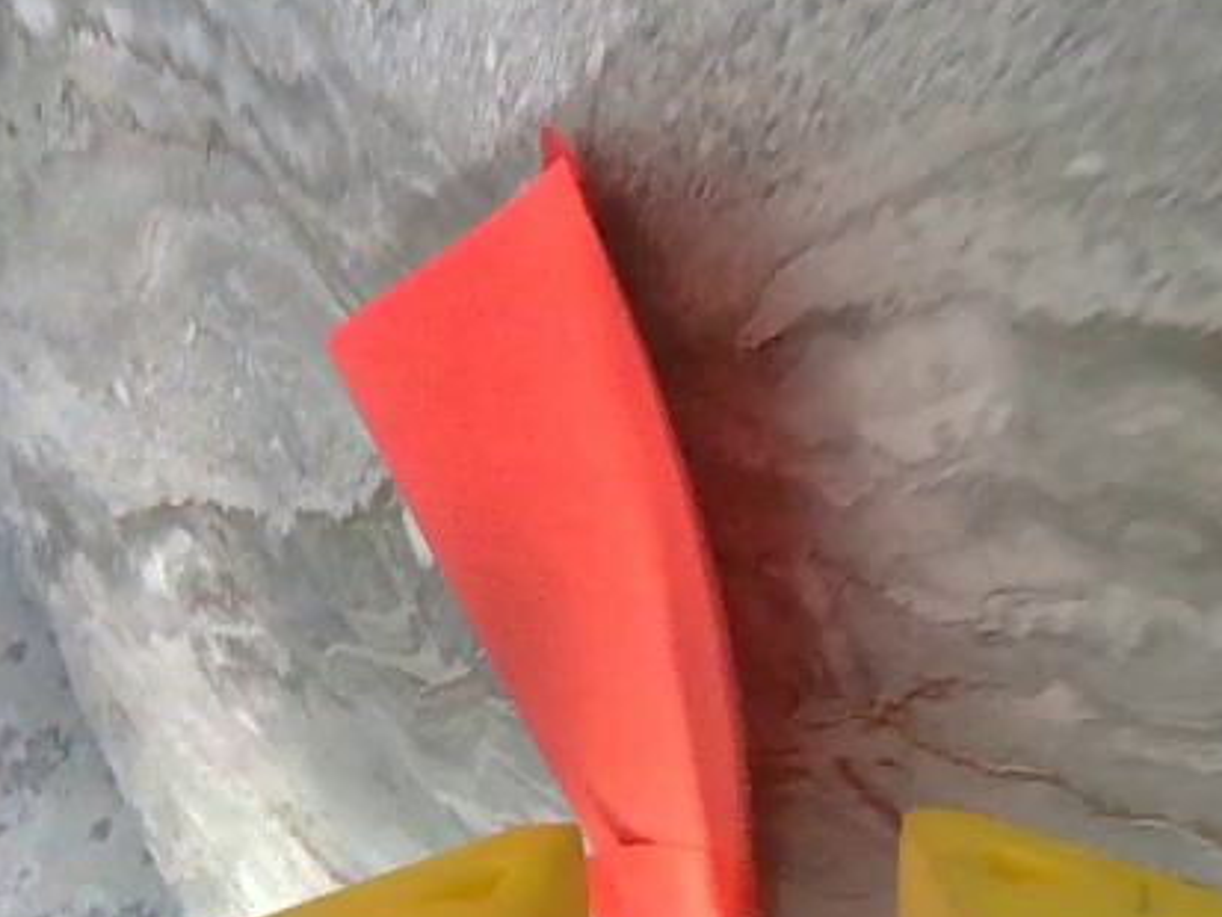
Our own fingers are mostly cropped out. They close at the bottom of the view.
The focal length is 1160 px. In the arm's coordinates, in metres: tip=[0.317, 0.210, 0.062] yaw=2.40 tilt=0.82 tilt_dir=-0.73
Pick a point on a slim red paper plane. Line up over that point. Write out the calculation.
Slim red paper plane: pixel (501, 383)
Going straight down, the gripper lands at: (1067, 630)
Error right in the image ≈ -0.091 m
Error up in the image ≈ 0.005 m
Image right, in the arm's axes = (cos(yaw), sin(yaw)) = (cos(2.40), sin(2.40)) = (-0.737, 0.675)
Image up, in the arm's axes = (-sin(yaw), cos(yaw)) = (-0.675, -0.737)
Move = error right * image right + error up * image up = -0.091 * (-0.737, 0.675) + 0.005 * (-0.675, -0.737) = (0.064, -0.065) m
Target = tip + move = (0.317, 0.210) + (0.064, -0.065) = (0.381, 0.145) m
Length of the move = sqrt(0.064^2 + (-0.065)^2) = 0.091 m
Lined up before the move (within 0.02 m)? 0.091 >= 0.02, so no
